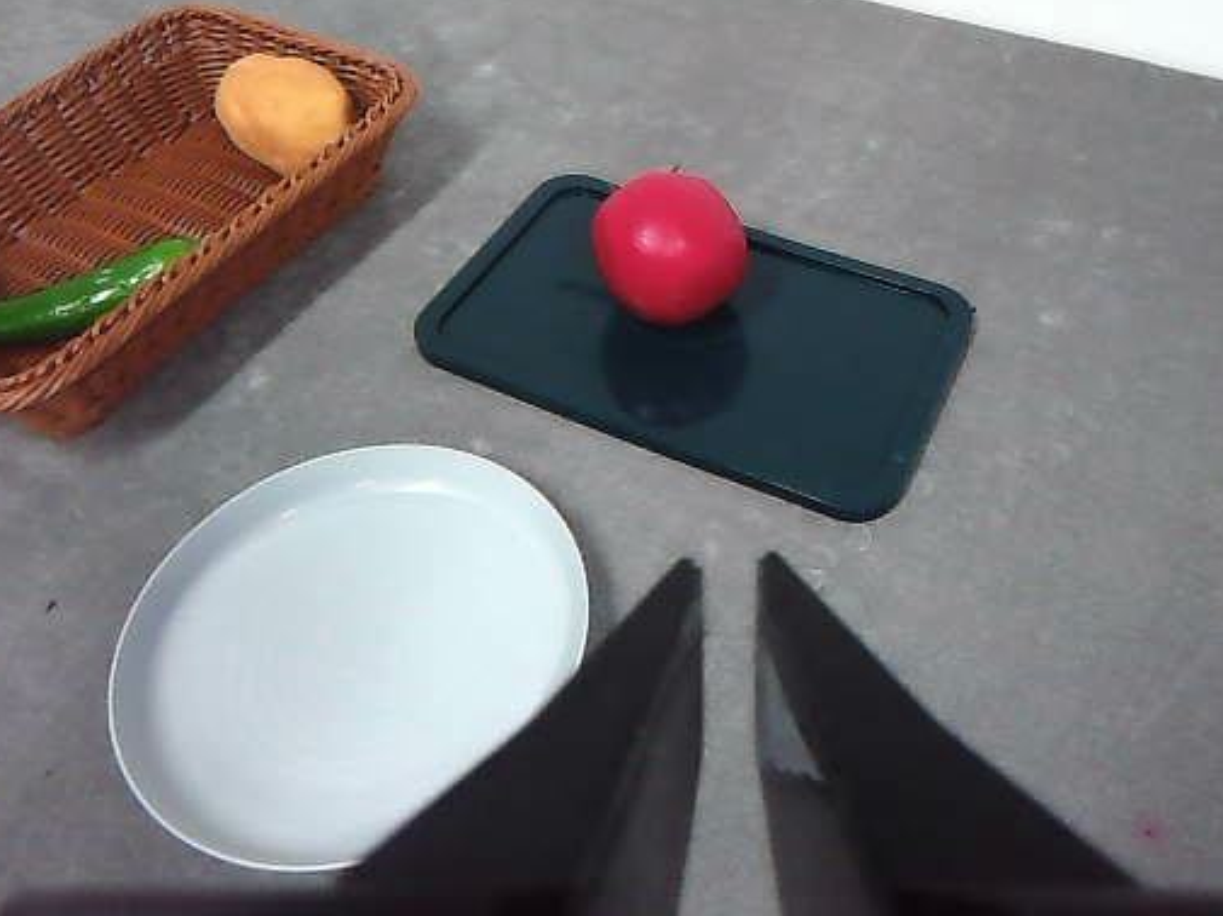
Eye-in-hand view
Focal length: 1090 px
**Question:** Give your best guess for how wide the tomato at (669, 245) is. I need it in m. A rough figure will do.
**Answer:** about 0.07 m

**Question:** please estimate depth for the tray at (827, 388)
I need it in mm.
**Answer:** about 547 mm

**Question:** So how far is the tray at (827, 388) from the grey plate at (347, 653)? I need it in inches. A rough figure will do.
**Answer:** about 10 in

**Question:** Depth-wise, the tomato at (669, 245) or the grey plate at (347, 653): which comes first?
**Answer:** the grey plate

